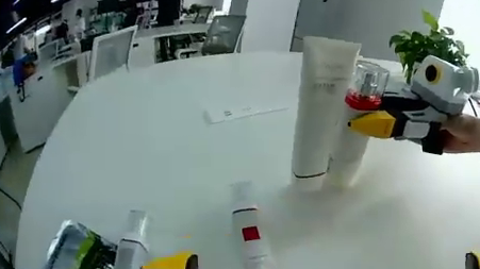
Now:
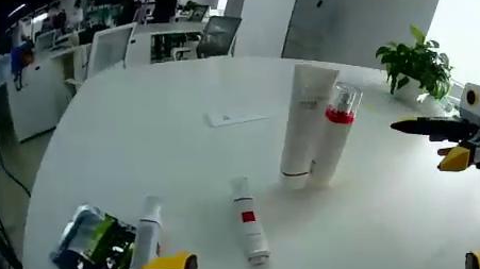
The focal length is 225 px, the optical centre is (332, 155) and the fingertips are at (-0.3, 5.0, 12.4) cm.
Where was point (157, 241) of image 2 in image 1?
[139, 264]
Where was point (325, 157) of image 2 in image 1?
[344, 153]
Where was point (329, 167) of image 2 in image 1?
[350, 165]
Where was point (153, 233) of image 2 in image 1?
[135, 256]
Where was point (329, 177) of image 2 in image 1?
[350, 177]
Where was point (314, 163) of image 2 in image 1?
[332, 160]
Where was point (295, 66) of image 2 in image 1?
[306, 45]
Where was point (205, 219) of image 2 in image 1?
[201, 234]
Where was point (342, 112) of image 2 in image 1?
[365, 96]
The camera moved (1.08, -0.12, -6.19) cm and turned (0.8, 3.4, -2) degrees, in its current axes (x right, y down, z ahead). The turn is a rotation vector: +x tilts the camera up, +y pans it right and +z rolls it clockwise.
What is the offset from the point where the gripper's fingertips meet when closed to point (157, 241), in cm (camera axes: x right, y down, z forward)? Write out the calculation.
In image 1: (139, 264)
Lens distortion: too large to triangulate
Depth by eye ≈ 17.8 cm
Right of the camera ≈ -19.4 cm
Down from the camera ≈ 9.5 cm
From the fingertips = (right, down, depth) − fingertips = (-19.4, 9.5, 17.8) − (-0.3, 5.0, 12.4) = (-19.1, 4.5, 5.4) cm
Would closing now pinch that exact spot? no
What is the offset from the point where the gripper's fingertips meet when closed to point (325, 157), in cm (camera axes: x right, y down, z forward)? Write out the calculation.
In image 1: (344, 153)
Lens distortion: small
Corrected for the turn = (344, 153) rotated by (-0.8, -3.4, 2) degrees = (331, 156)
Disparity in x = 331 − 325 = 6 px, too small to triangulate
Depth by eye ≈ 33.3 cm
Right of the camera ≈ -1.2 cm
Down from the camera ≈ 0.4 cm
From the fingertips = (right, down, depth) − fingertips = (-1.2, 0.4, 33.3) − (-0.3, 5.0, 12.4) = (-0.9, -4.6, 20.9) cm
Would closing now pinch that exact spot? no
